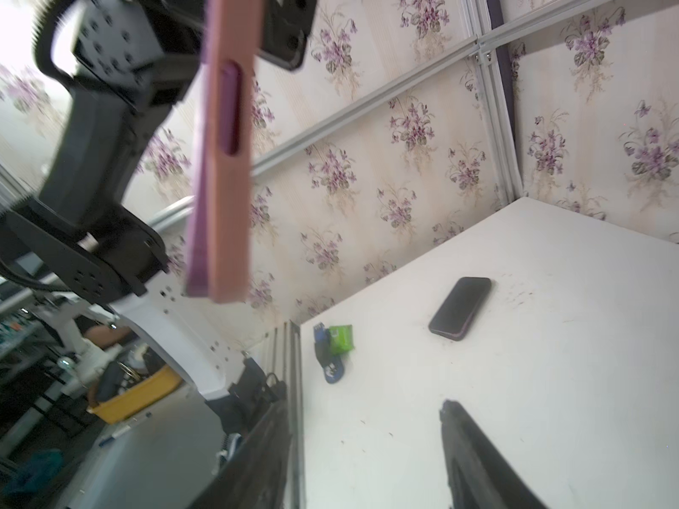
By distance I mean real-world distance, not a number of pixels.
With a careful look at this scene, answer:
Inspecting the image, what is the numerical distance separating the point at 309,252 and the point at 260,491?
716 mm

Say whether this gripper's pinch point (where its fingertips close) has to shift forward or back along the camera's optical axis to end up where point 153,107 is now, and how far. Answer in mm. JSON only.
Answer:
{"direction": "forward", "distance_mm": 196}

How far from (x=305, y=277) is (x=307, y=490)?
46.5 centimetres

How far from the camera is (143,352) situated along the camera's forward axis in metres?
0.838

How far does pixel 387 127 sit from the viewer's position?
70.4 cm

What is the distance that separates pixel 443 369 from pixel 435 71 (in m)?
0.602

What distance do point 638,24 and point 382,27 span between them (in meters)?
0.448

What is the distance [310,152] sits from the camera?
2.295 ft

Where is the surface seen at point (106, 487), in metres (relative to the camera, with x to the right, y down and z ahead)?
(-0.500, 0.468, 0.658)

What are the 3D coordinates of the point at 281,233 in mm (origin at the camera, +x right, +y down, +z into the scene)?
(-147, -50, 758)

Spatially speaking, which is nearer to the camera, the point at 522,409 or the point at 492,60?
the point at 522,409

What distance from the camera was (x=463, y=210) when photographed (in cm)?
81.3

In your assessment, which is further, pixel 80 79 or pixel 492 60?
pixel 492 60

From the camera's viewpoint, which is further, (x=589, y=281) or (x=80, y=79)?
(x=589, y=281)

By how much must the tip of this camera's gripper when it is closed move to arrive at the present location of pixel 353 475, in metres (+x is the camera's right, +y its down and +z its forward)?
(0.015, 0.246, 0.317)

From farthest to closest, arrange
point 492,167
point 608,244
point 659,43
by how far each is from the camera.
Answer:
point 492,167 → point 608,244 → point 659,43

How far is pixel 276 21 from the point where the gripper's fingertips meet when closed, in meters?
0.199

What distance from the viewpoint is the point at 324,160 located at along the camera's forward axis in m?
0.710

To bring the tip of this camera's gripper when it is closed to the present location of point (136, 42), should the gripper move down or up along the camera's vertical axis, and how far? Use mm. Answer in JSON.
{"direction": "up", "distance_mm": 212}

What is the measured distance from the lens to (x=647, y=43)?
0.410 metres

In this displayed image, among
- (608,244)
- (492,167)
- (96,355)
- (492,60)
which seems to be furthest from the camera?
(96,355)

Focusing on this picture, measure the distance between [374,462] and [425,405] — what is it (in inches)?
4.16

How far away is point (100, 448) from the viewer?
786 mm

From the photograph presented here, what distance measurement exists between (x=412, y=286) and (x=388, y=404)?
0.284 m

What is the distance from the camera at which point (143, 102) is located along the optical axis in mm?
277

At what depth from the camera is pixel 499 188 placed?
0.802m

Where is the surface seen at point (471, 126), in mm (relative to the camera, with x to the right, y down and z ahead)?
(353, -316, 732)
